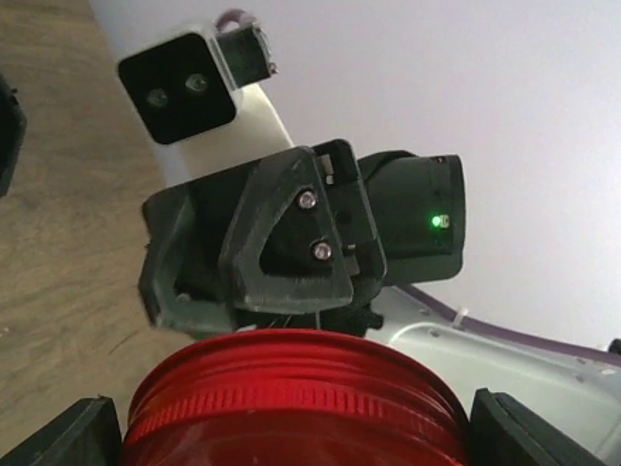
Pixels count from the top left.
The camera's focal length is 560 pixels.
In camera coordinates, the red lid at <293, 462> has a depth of 3.1 in.
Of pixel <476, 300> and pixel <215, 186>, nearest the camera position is pixel <215, 186>.
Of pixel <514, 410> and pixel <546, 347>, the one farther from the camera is pixel <546, 347>.
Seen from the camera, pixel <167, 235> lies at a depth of 7.8 in.
